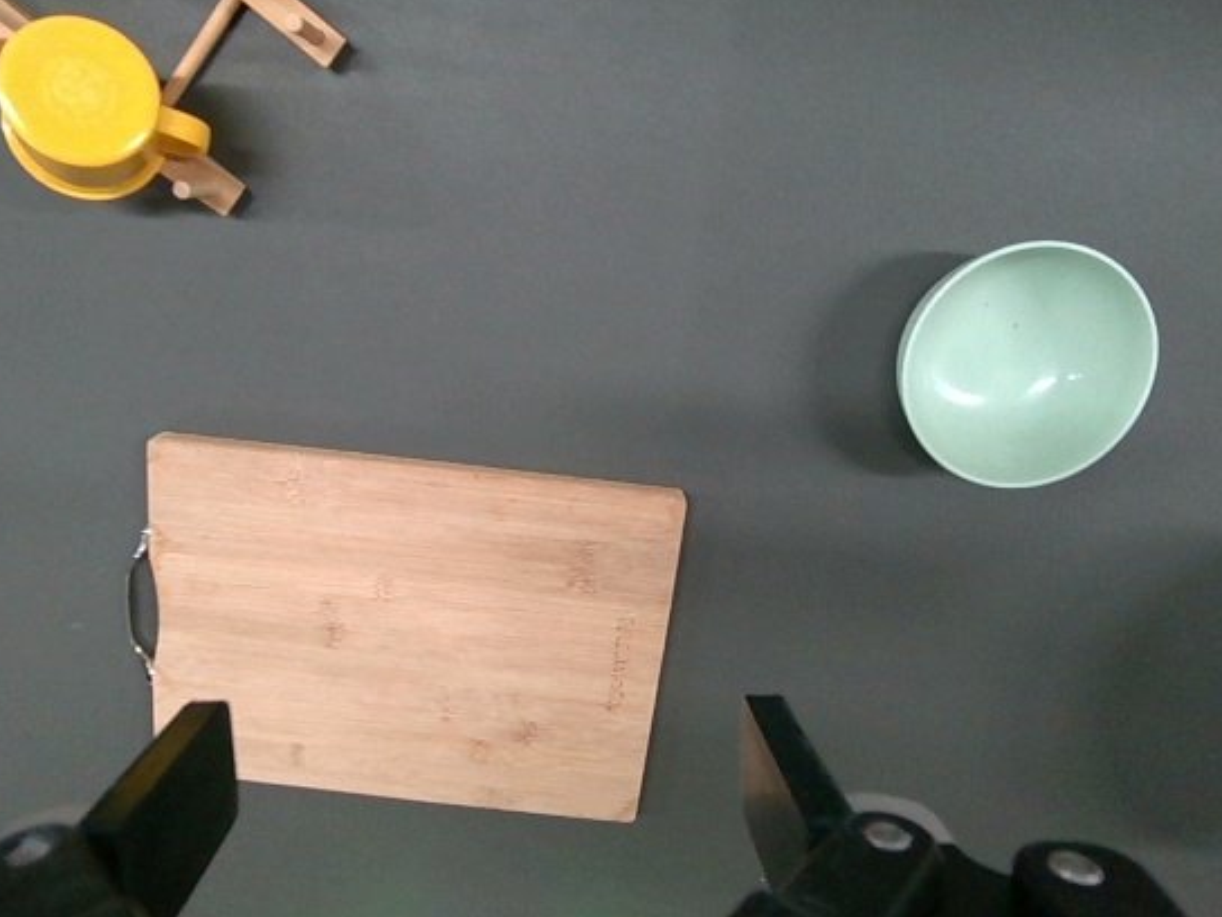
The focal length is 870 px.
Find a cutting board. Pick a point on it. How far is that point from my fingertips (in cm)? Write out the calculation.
Where the fingertips would meet: at (491, 754), depth ≈ 16.4 cm
Cutting board: at (427, 630), depth ≈ 55.2 cm
Ahead = object depth − fingertip depth = 55.2 − 16.4 = 38.8 cm
Right of the fingertips ≈ -6.4 cm
Down from the fingertips ≈ 6.8 cm
Distance = √(ahead² + right² + down²) = √(38.8² + (-6.4)² + 6.8²) = 39.9 cm
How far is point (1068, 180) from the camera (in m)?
0.483
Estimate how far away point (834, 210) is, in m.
0.490
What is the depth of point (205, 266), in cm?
50.9
